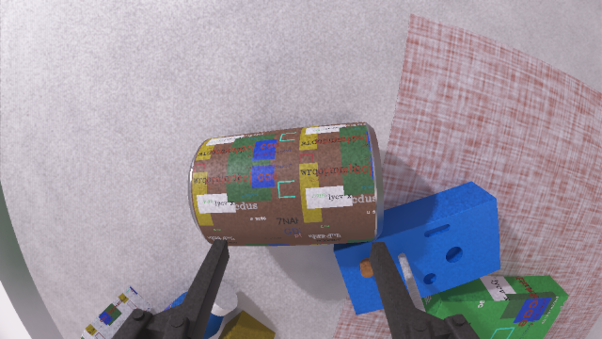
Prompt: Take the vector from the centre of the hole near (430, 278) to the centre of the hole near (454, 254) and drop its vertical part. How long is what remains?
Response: 0.024m

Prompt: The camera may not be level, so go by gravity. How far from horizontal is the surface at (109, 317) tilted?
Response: 90 deg

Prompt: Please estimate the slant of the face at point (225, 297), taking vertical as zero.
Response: 0 deg

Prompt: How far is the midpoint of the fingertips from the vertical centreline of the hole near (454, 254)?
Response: 0.105m

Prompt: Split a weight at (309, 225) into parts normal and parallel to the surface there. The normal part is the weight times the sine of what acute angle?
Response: 72 deg

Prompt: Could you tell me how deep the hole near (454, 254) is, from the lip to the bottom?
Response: 0.009m

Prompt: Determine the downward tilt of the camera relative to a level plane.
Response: 74 deg

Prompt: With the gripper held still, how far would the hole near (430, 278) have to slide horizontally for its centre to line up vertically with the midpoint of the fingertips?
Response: 0.100m

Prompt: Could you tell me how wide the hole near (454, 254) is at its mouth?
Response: 0.013m

